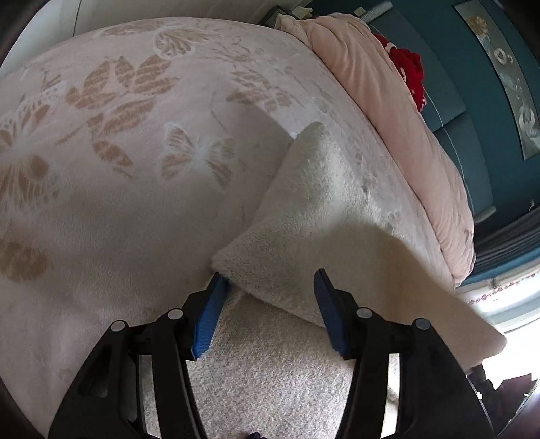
[request] From this vantage point, how far off is the pale pink cover at (111, 162)?
[reply] 9.7 cm
[request] Pick the farther one: the spot at pixel (371, 95) or the spot at pixel (173, 63).
[reply] the spot at pixel (371, 95)
[request] Distance between the spot at pixel (222, 143) and the spot at pixel (174, 89) please
[reply] 6.9 cm
[request] Give the pixel coordinates of the cream knit sweater.
[reply] (270, 365)
